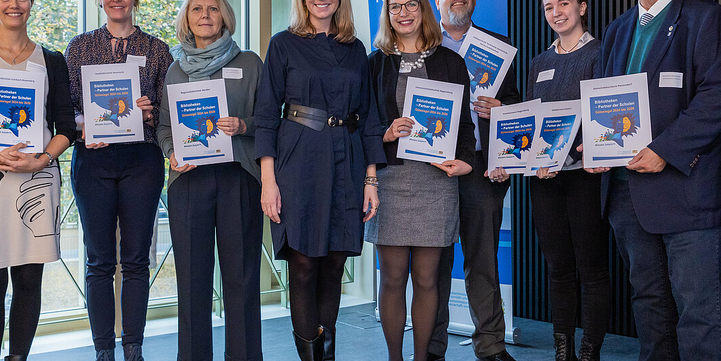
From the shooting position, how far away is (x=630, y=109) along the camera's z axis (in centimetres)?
252

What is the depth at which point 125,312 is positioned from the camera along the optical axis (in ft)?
10.8

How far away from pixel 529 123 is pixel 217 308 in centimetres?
290

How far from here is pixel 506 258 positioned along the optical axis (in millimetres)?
4024

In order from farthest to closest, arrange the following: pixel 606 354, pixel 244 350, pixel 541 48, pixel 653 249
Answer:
pixel 541 48 → pixel 606 354 → pixel 244 350 → pixel 653 249

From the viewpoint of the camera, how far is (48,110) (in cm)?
307

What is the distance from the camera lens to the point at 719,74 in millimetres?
2368

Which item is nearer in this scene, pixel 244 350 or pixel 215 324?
pixel 244 350

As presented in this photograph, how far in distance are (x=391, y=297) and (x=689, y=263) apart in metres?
1.17

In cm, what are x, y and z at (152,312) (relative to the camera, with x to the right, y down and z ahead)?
(-138, 88, 481)

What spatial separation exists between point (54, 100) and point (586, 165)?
2.22 metres

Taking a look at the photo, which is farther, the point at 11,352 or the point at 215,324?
the point at 215,324

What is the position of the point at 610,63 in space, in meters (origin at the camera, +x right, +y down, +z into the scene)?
(0.98, -0.46, 2.72)

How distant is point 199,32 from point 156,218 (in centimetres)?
212

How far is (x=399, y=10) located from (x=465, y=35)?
64cm

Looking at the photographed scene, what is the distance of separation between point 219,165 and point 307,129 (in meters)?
0.53

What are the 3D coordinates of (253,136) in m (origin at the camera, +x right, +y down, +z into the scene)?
(-0.46, -0.19, 3.09)

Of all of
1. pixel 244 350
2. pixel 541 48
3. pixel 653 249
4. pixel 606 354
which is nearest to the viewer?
pixel 653 249

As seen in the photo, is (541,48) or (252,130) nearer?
(252,130)

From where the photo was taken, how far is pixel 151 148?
3.24m

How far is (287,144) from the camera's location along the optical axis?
274cm

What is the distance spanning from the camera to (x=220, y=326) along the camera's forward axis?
462 cm

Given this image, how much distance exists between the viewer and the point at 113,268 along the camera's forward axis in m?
3.28
